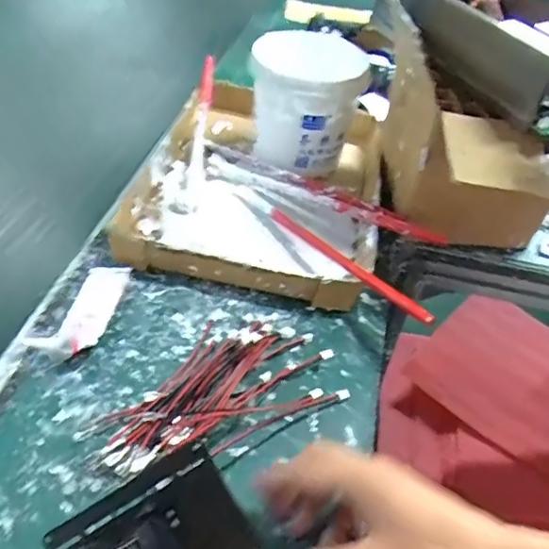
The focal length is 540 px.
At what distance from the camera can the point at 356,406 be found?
1.357 feet

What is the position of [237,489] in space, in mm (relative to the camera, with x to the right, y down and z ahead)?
(-25, 144, 364)

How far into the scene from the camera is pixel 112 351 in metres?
0.428

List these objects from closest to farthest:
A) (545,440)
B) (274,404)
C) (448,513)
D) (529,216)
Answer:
(448,513) < (274,404) < (529,216) < (545,440)

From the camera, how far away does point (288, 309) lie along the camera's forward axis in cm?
47.7

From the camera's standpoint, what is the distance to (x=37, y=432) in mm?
373

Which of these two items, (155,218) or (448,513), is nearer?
(448,513)

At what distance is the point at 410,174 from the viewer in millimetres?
523

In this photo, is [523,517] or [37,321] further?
[523,517]

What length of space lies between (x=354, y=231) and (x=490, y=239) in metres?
0.133

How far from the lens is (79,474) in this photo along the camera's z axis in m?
0.354

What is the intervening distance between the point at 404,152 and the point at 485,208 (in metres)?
0.110

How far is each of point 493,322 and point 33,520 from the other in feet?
2.863

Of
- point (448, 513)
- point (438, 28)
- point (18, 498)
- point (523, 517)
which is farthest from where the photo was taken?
point (523, 517)

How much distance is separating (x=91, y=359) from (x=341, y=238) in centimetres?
26.7

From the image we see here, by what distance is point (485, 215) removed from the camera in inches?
19.17

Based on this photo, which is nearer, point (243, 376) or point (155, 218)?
point (243, 376)

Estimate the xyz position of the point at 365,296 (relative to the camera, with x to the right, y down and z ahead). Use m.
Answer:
(0.084, 0.021, 0.502)

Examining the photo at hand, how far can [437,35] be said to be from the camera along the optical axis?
537 mm

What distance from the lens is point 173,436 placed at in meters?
0.369

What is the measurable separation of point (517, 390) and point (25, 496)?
2.894 ft

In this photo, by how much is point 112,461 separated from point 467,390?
2.727ft

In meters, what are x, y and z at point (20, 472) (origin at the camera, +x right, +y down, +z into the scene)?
(-0.166, 0.129, 0.353)
